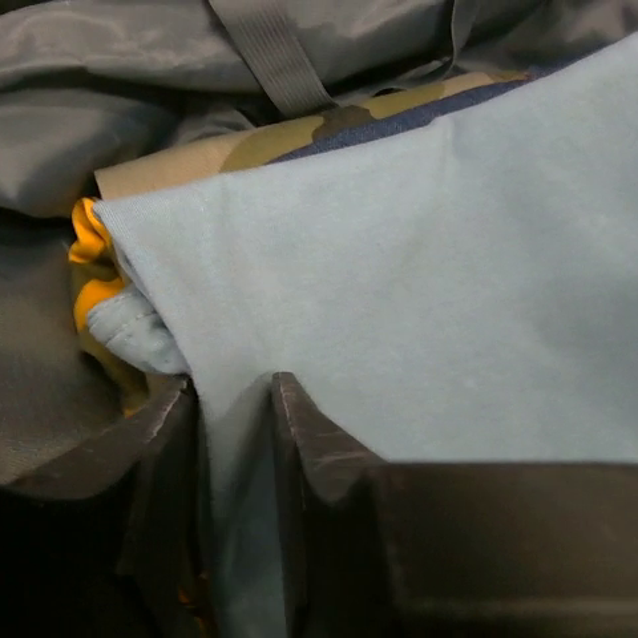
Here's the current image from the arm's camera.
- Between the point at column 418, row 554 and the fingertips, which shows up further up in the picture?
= The fingertips.
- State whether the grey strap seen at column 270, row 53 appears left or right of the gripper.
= right
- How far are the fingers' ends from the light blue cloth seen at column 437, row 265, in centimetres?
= 8.4
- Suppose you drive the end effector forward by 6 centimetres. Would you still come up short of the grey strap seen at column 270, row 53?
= Yep.
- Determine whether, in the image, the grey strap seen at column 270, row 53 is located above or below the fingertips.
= Above.
